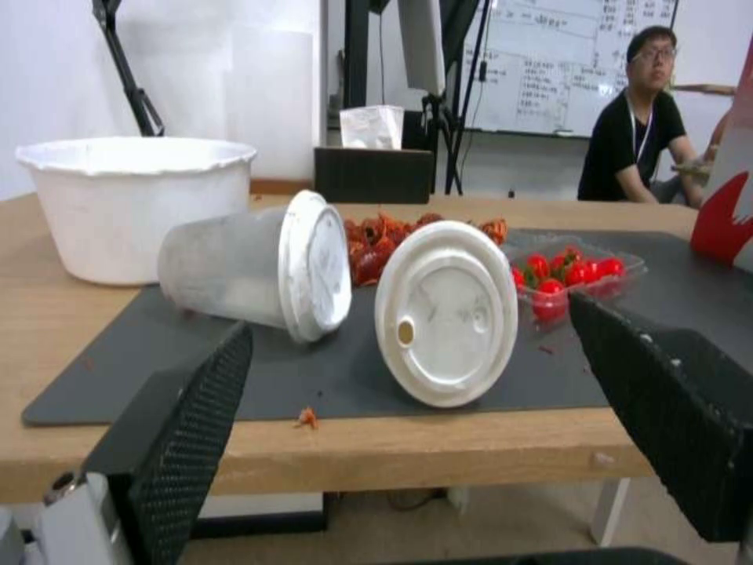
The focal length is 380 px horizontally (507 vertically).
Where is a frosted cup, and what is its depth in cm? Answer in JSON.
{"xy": [271, 267], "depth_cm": 26.7}
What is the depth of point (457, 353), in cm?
23.3
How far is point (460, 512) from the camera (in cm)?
117.3
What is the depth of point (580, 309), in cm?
10.9
